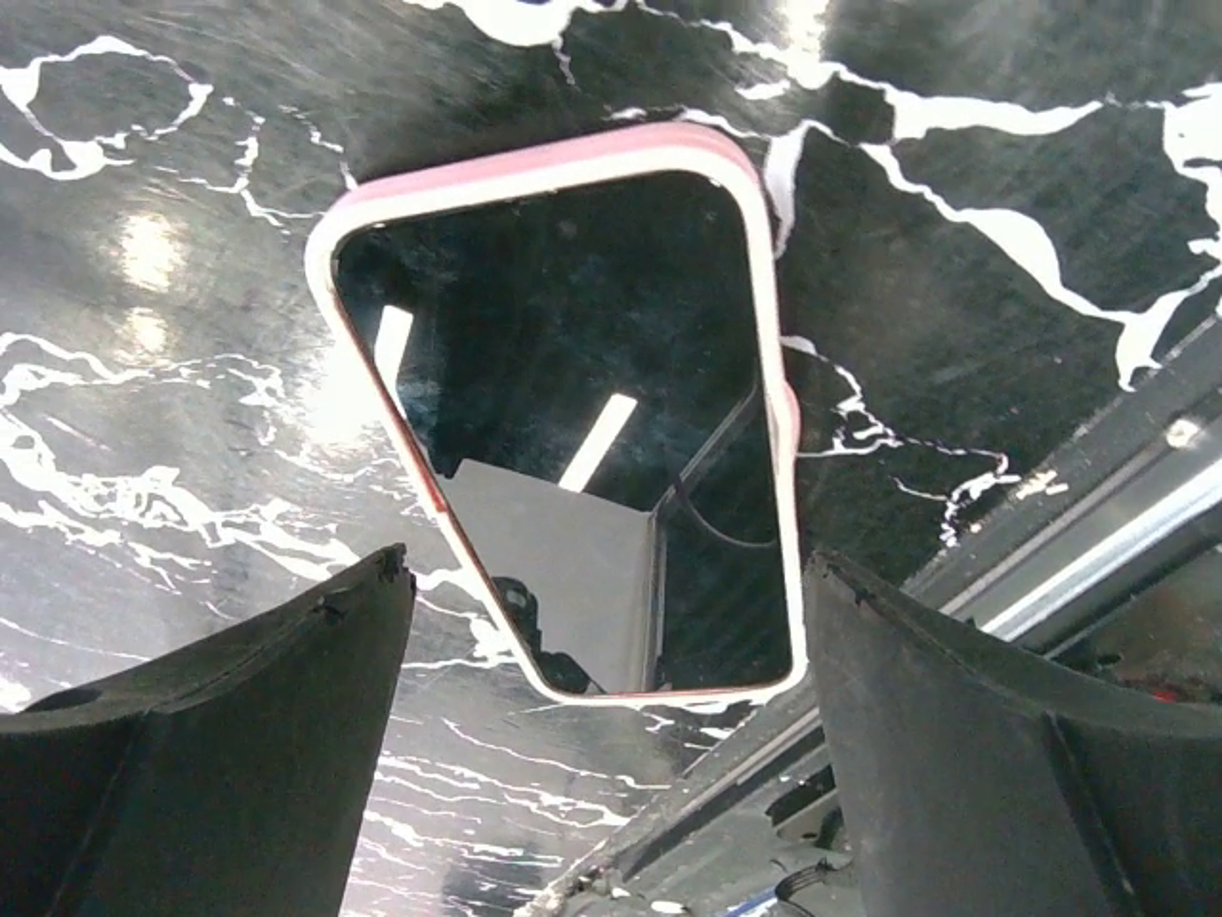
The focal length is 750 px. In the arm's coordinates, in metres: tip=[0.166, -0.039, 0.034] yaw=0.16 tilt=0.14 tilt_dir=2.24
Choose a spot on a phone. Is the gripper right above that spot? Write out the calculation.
Phone: pixel (554, 314)
Where the gripper would land: (610, 509)
Offset right in the picture ≈ -0.009 m
Offset up in the picture ≈ 0.048 m
Picture right, in the arm's axes = (cos(yaw), sin(yaw)) = (cos(0.16), sin(0.16)) = (0.987, 0.159)
Picture up, in the arm's axes = (-sin(yaw), cos(yaw)) = (-0.159, 0.987)
Move = offset right * picture right + offset up * picture up = -0.009 * (0.987, 0.159) + 0.048 * (-0.159, 0.987) = (-0.017, 0.046) m
Target = tip + move = (0.166, -0.039) + (-0.017, 0.046) = (0.149, 0.007) m
Distance to move = sqrt((-0.017)^2 + 0.046^2) = 0.049 m
Lined up (within 0.02 m)? 0.049 >= 0.02, so no
